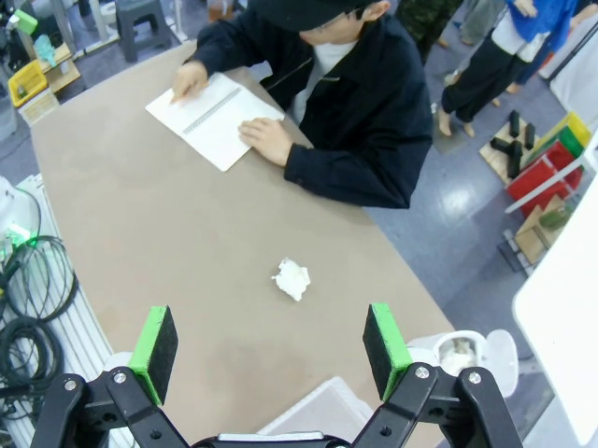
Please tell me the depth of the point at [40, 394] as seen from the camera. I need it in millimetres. 577 millimetres
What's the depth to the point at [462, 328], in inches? 63.8 inches
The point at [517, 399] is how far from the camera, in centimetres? 151.7 centimetres
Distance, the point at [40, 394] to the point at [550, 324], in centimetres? 131.4 centimetres
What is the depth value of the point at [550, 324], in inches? 28.2 inches
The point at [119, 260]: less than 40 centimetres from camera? nope
